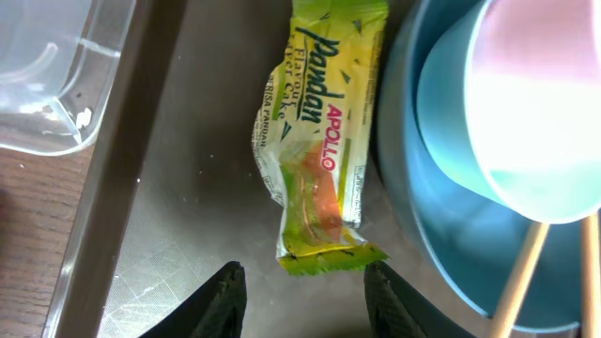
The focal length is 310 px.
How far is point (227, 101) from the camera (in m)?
0.14
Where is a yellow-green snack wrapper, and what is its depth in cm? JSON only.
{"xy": [314, 117], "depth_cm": 13.6}
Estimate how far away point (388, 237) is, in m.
0.17
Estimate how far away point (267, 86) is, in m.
0.13
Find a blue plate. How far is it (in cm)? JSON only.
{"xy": [466, 230], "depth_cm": 17.9}
